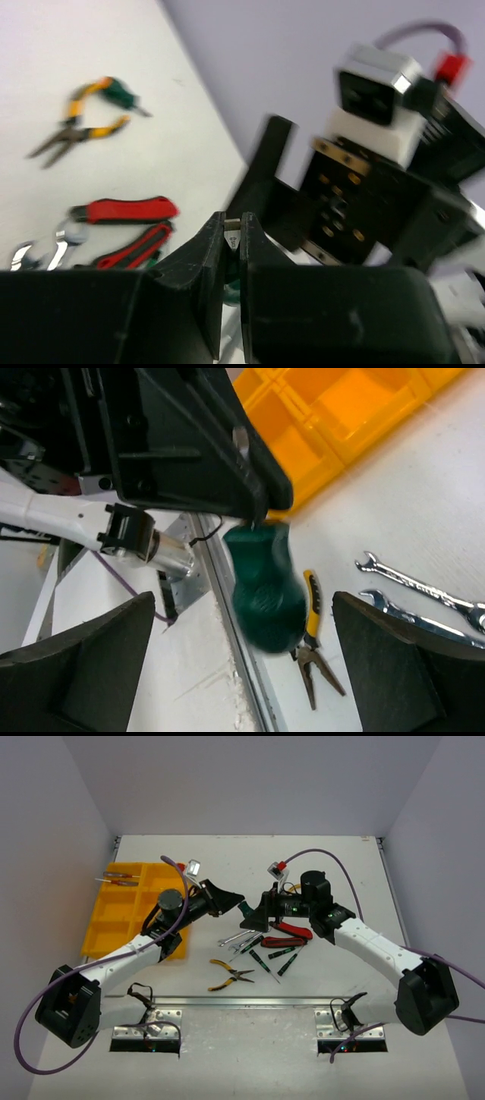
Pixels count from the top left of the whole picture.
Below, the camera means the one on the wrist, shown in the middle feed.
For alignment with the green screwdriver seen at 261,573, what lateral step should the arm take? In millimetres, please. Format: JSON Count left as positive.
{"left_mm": -9}
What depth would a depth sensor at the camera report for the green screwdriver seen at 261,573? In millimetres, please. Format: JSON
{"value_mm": 128}
